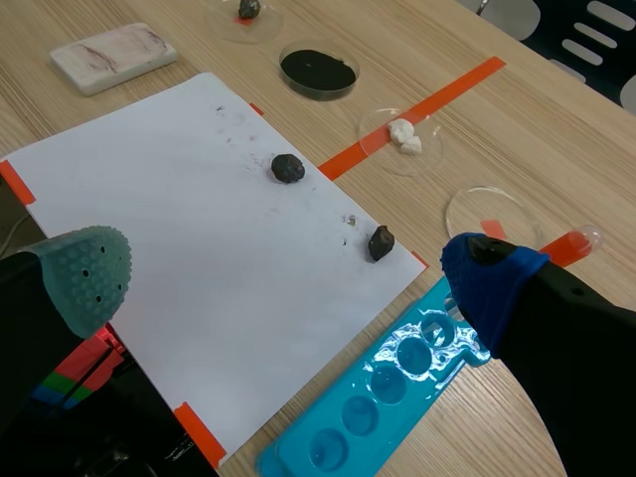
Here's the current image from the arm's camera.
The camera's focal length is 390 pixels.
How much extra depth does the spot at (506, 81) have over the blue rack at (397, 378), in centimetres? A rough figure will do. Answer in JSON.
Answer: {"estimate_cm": 22}
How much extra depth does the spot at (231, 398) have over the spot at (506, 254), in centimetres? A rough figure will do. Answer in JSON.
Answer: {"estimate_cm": 16}
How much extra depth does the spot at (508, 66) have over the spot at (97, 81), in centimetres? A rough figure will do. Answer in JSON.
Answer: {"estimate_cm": 14}
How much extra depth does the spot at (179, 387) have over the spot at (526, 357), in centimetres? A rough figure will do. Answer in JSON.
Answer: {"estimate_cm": 16}
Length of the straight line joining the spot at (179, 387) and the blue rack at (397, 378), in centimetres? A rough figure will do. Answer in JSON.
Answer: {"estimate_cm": 14}
